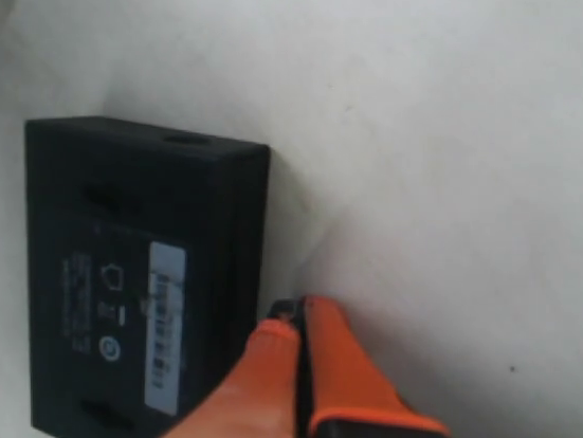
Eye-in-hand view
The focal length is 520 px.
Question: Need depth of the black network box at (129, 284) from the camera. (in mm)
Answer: 112

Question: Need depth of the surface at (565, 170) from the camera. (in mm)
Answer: 96

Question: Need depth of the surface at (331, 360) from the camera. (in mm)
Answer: 89

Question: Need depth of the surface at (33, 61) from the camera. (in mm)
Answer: 146

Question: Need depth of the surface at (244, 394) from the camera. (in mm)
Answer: 78

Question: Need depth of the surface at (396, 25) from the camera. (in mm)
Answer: 103

